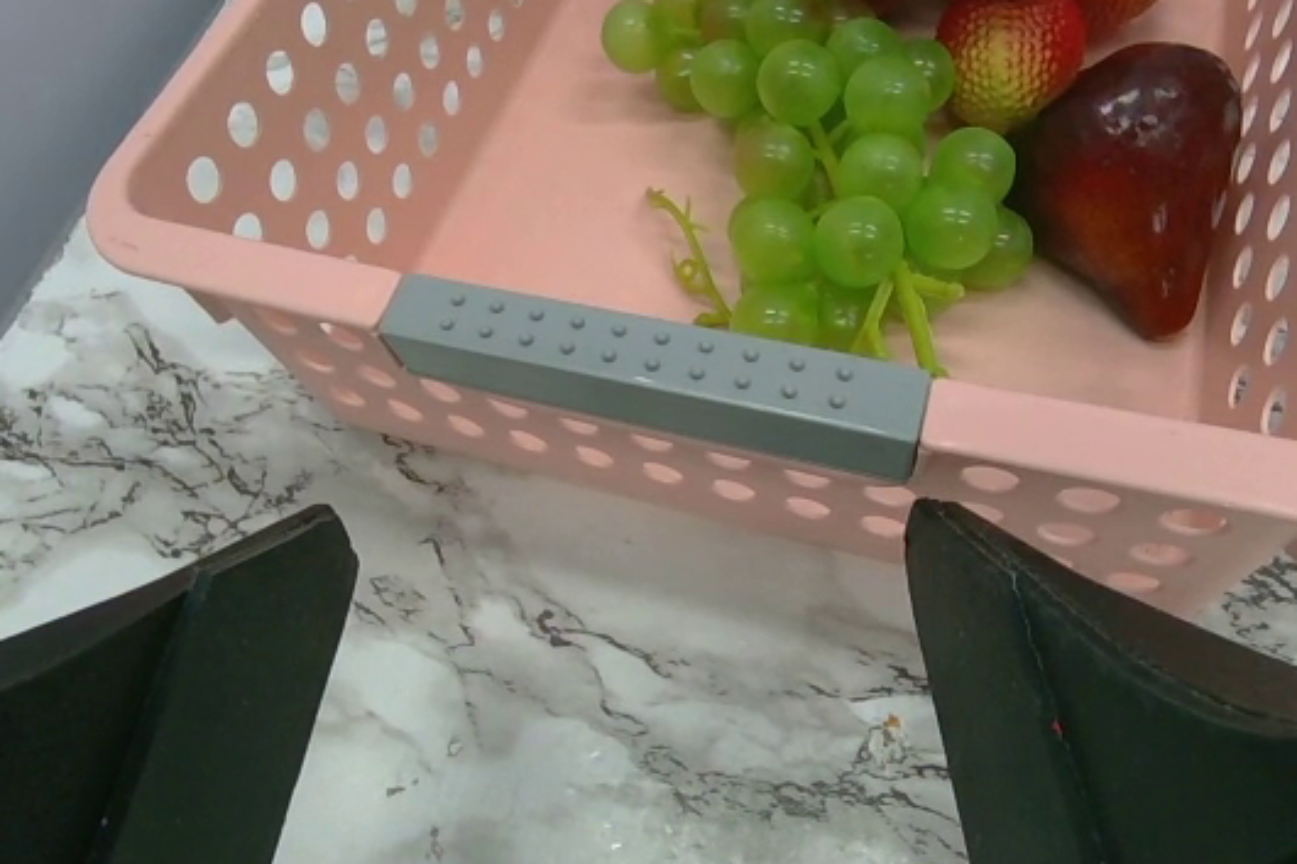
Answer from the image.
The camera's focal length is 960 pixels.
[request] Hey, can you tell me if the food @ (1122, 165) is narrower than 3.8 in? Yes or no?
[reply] yes
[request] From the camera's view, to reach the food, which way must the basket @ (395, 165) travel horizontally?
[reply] right
